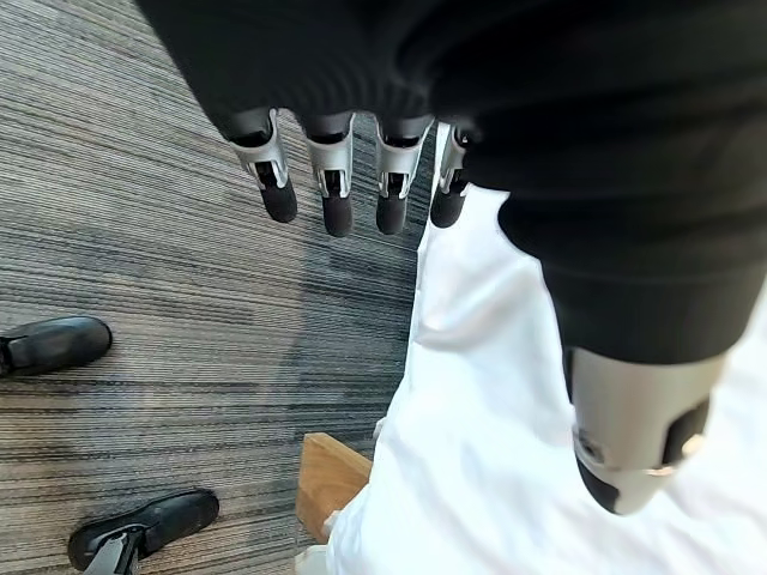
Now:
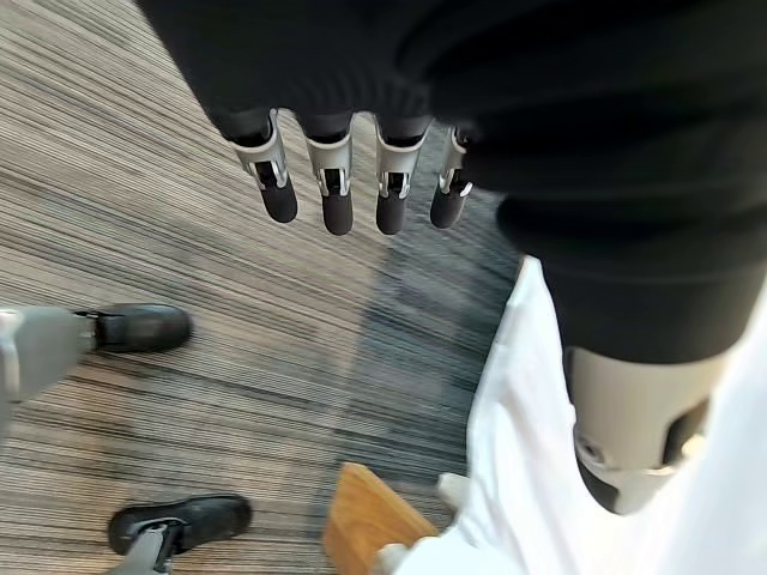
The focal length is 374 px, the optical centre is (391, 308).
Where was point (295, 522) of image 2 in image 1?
[265, 501]
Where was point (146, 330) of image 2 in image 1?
[59, 346]
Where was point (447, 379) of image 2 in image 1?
[394, 335]
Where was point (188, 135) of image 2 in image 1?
[65, 132]
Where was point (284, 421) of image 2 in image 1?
[235, 408]
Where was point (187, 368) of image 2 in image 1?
[117, 376]
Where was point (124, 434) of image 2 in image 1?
[63, 455]
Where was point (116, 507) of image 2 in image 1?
[73, 527]
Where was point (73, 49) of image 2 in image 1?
out of view
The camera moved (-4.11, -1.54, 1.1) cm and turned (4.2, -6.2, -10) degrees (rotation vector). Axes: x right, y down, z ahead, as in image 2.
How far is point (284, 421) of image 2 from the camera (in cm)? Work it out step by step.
Match in image 1: (235, 408)
Lens distortion: small
Corrected for the turn = (235, 408) rotated by (-4.2, 6.2, 10) degrees = (261, 408)
Disparity in x = 261 - 284 = -23 px
Pixels from centre = 261 - 391 = -130 px
Depth = (focal length * move right - pixels from centre * move ahead) / disparity = (374 * (-4.11) - (-130) * 1.1) / (-23) = (-1537.14 - (-143)) / (-23) = -1394.14 / (-23) = 60.6 cm
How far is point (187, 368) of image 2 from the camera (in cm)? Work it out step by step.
Match in image 1: (117, 376)
Lens distortion: small
Corrected for the turn = (117, 376) rotated by (-4.2, 6.2, 10) degrees = (163, 356)
Disparity in x = 163 - 187 = -24 px
Pixels from centre = 163 - 391 = -228 px
Depth = (focal length * move right - pixels from centre * move ahead) / disparity = (374 * (-4.11) - (-228) * 1.1) / (-24) = (-1537.14 - (-250.8)) / (-24) = -1286.34 / (-24) = 53.6 cm
